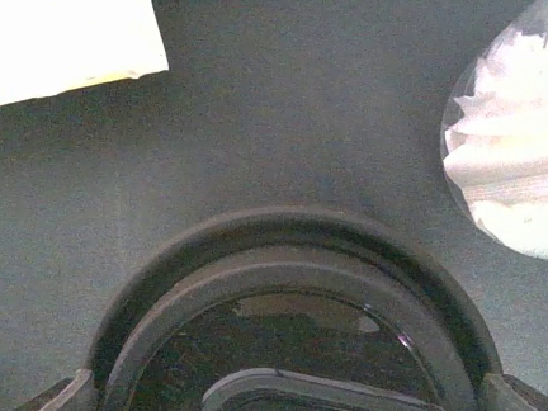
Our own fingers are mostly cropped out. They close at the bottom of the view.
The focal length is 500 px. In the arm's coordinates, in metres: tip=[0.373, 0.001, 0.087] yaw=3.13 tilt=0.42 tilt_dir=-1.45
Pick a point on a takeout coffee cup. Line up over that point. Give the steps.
Takeout coffee cup: at (293, 292)
Spot straight below the gripper: (289, 402)
Gap right in the picture ≈ 0.002 m
Gap up in the picture ≈ 0.022 m
Picture right, in the arm's axes = (cos(yaw), sin(yaw)) = (cos(3.13), sin(3.13)) = (-1.000, 0.012)
Picture up, in the arm's axes = (-sin(yaw), cos(yaw)) = (-0.012, -1.000)
Move = gap right × picture right + gap up × picture up = 0.002 × (-1.000, 0.012) + 0.022 × (-0.012, -1.000) = (-0.002, -0.022) m
New position = tip + move = (0.373, 0.001) + (-0.002, -0.022) = (0.371, -0.021) m
Distance to move = √((-0.002)² + (-0.022)²) = 0.022 m
Lined up to begin with (within 0.02 m)? 0.022 ≥ 0.02, so no
